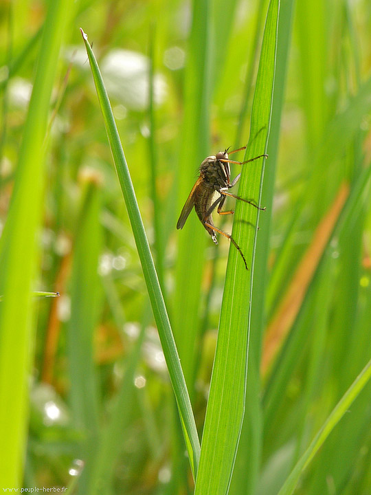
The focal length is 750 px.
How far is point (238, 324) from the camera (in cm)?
9.2
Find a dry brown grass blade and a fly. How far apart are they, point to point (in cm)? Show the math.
Dry brown grass blade: at (301, 282), depth ≈ 14.2 cm
Fly: at (207, 190), depth ≈ 13.1 cm
Difference across the image ≈ 2.5 cm
Depth difference = 14.2 - 13.1 = 1.1 cm
Total distance = sqrt(difference across the image^2 + depth difference^2) = sqrt(2.5^2 + 1.1^2) = 2.7 cm
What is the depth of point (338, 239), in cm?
12.3
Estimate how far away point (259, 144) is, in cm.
9.6
